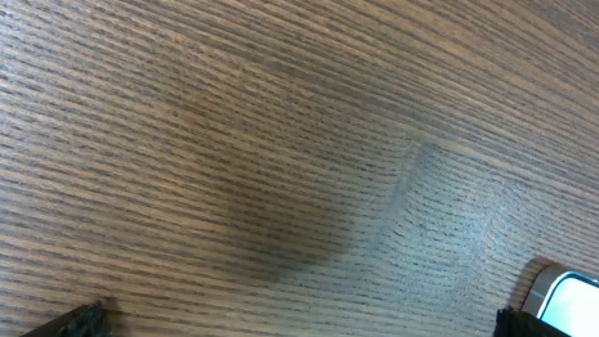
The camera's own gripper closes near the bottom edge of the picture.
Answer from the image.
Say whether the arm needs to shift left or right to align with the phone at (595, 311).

Measured against the claw, the phone at (595, 311) lies right.

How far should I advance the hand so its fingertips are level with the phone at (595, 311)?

The forward offset of the phone at (595, 311) from the gripper's fingertips along the gripper's axis is 1.8 inches.

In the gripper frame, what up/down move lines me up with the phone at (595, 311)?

The up/down move of the end effector in its own frame that lines it up with the phone at (595, 311) is 1.5 inches down.

